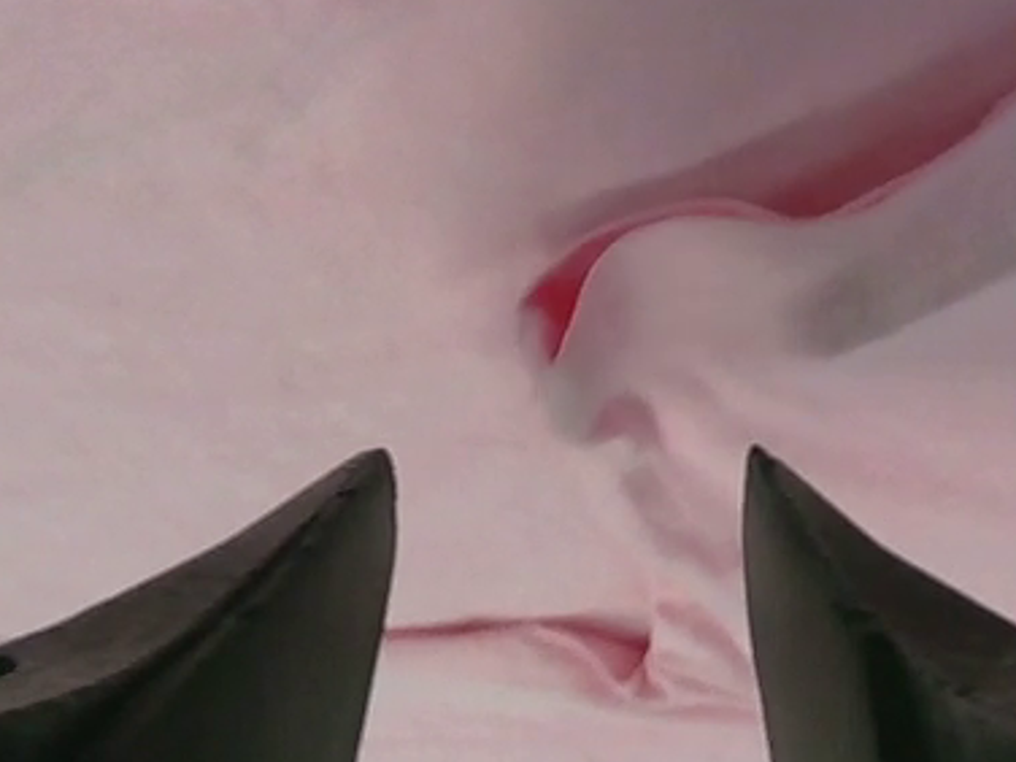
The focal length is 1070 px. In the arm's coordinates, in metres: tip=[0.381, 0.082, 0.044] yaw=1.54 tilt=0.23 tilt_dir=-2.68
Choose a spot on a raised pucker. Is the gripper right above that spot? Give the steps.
Raised pucker: at (622, 312)
Going straight down, the gripper lands at: (592, 343)
Error right in the picture ≈ 0.005 m
Error up in the picture ≈ 0.006 m
Picture right, in the arm's axes = (cos(yaw), sin(yaw)) = (cos(1.54), sin(1.54)) = (0.031, 1.000)
Picture up, in the arm's axes = (-sin(yaw), cos(yaw)) = (-1.000, 0.031)
Move = error right × picture right + error up × picture up = 0.005 × (0.031, 1.000) + 0.006 × (-1.000, 0.031) = (-0.006, 0.005) m
New position = tip + move = (0.381, 0.082) + (-0.006, 0.005) = (0.375, 0.087) m
Distance to move = √((-0.006)² + 0.005²) = 0.008 m
Lined up (within 0.02 m)? 0.008 < 0.02, so yes
